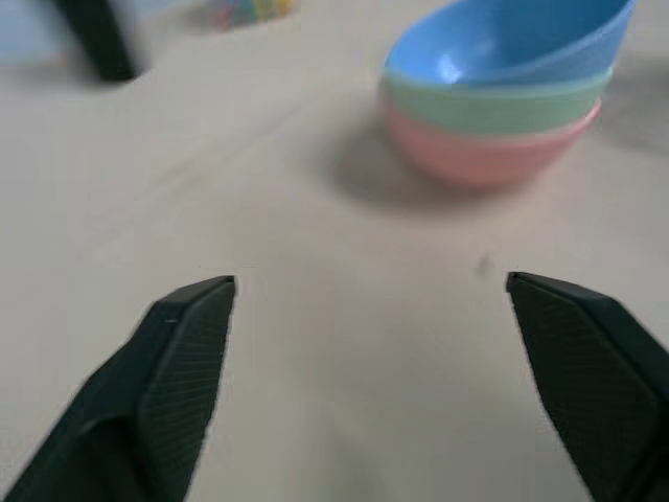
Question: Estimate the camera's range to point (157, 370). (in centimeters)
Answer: 6.0

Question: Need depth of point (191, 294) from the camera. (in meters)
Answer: 0.081

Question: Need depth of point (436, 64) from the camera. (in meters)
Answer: 0.298

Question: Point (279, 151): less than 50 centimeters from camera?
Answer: yep

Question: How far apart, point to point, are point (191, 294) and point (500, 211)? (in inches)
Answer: 9.4

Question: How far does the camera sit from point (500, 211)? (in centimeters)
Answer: 27.2

